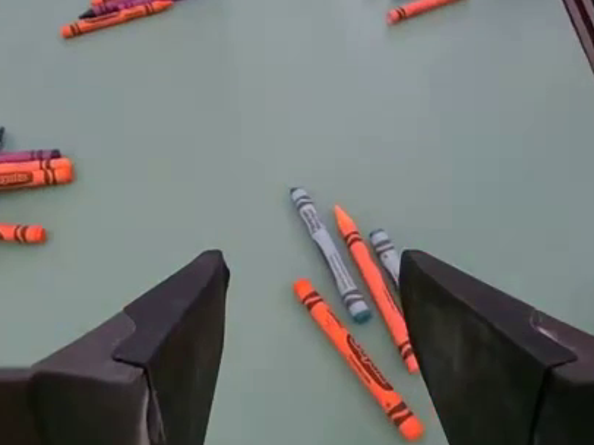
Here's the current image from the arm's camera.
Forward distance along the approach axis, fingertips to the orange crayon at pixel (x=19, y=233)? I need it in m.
Moving straight along its axis, the tool tip reaches the level of the orange crayon at pixel (x=19, y=233) after 0.137 metres.
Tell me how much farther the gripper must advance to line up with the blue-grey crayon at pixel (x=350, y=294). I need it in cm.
For the fingertips to be even with the blue-grey crayon at pixel (x=350, y=294), the arm must advance 10.0 centimetres.
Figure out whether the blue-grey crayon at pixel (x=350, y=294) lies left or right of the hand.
Relative to the gripper, the blue-grey crayon at pixel (x=350, y=294) is on the right.
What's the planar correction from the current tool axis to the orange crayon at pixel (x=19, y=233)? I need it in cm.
The alignment correction needed for the orange crayon at pixel (x=19, y=233) in the tool frame is 14.7 centimetres left and 5.5 centimetres down.
